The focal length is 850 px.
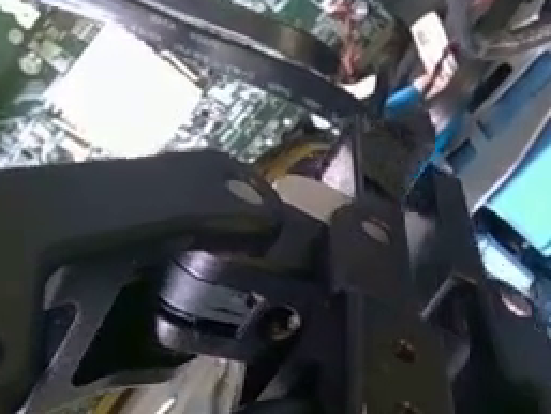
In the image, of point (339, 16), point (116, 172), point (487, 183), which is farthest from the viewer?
point (339, 16)

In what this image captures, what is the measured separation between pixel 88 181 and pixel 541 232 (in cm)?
14.6

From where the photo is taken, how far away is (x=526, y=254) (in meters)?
0.218

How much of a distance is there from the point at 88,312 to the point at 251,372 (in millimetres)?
23

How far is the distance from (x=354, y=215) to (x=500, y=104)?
144mm

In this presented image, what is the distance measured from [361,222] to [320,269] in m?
0.013

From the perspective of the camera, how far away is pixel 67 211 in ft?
0.298

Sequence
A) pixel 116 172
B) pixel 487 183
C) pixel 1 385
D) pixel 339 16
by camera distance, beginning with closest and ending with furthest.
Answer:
pixel 1 385
pixel 116 172
pixel 487 183
pixel 339 16

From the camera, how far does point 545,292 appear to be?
0.742 ft

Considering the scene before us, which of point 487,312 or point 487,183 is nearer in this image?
point 487,312

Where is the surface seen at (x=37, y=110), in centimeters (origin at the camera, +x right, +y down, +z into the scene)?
(-9.3, -3.8, 34.5)

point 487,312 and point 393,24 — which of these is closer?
point 487,312

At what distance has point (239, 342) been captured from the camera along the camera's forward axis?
108mm

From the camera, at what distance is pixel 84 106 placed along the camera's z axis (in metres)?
0.335

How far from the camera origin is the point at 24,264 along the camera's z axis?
8.1 cm

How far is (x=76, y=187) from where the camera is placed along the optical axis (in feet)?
0.312

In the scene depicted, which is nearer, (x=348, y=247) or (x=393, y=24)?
(x=348, y=247)

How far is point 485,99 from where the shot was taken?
0.258 meters

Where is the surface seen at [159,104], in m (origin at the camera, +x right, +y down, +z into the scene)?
(-0.044, -0.040, 0.337)

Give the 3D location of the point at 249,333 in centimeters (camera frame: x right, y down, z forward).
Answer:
(-0.3, 1.6, 10.8)

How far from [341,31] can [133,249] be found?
24.9 centimetres

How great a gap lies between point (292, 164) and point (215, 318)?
0.182 meters

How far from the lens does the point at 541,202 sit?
0.688 ft
